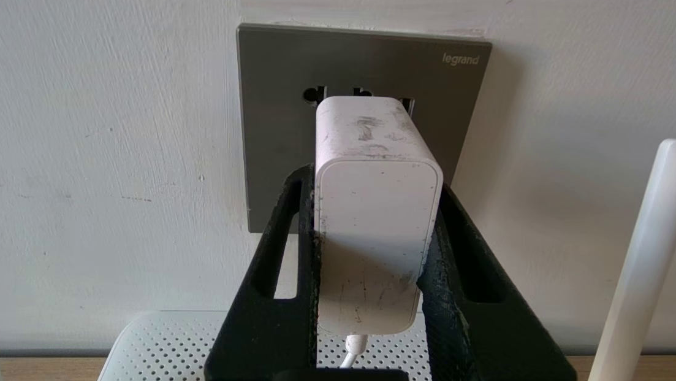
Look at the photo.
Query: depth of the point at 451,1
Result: Approximately 14.3cm
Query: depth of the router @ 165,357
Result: Approximately 19.8cm
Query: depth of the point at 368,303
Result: Approximately 10.9cm
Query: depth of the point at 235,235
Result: Approximately 19.0cm
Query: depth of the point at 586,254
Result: Approximately 21.4cm
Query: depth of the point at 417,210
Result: Approximately 9.6cm
